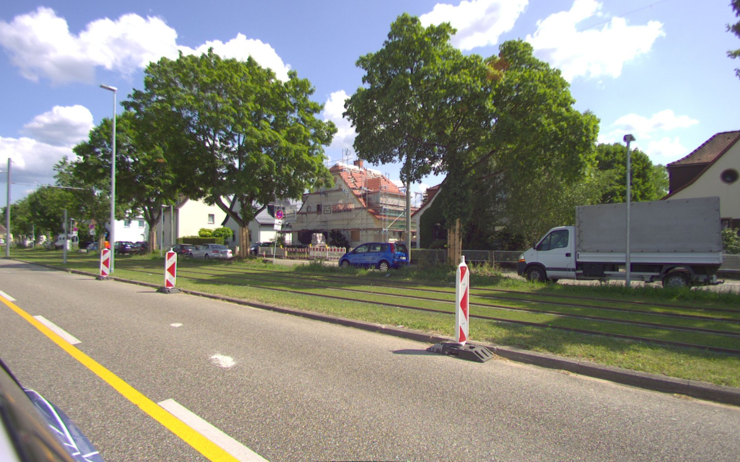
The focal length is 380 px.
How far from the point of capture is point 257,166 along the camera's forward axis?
85.2ft

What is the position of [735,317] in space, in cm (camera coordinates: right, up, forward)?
(754, -174, 781)

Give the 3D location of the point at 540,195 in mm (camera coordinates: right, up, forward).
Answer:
(10323, 1921, 22458)

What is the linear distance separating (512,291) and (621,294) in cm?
288

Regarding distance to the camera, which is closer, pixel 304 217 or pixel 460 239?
pixel 460 239

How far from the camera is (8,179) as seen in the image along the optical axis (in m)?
40.2

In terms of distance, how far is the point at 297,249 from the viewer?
4125cm

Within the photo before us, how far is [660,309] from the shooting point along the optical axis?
344 inches

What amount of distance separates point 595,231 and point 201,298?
41.1 ft

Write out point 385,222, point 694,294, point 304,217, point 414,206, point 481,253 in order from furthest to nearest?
point 304,217 > point 414,206 > point 385,222 > point 481,253 > point 694,294

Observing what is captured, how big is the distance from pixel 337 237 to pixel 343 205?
322cm

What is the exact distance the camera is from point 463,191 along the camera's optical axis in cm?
1634

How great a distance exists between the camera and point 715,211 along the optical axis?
36.0 ft

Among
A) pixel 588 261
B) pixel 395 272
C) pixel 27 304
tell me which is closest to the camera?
pixel 27 304

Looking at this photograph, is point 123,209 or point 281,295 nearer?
point 281,295

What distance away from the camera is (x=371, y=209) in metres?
36.2

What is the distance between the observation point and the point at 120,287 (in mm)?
13176

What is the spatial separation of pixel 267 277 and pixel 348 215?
71.2 feet

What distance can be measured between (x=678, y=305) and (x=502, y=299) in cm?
391

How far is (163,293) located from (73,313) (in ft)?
10.9

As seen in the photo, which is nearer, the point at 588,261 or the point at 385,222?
the point at 588,261

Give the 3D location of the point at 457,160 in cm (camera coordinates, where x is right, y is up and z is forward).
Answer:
(394, 283, 1624)

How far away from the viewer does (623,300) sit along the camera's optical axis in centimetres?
990
